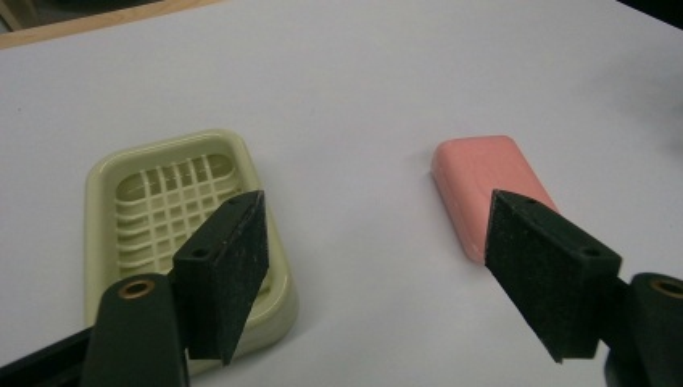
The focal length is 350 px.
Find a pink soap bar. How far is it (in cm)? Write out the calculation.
Position in the image: (480, 165)
Endpoints: (448, 211), (526, 161)
Size in the image = √((526 − 448)² + (211 − 161)²) = 93 px
Real size ≈ 5.6 cm
Depth = focal length × real size / size in the image = 350 × 5.6 / 93 = 21.1 cm
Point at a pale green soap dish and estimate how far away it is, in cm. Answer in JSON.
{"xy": [160, 184], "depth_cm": 20.3}
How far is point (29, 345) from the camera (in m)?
0.163
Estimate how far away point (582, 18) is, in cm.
38.4
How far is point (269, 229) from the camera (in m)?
0.171
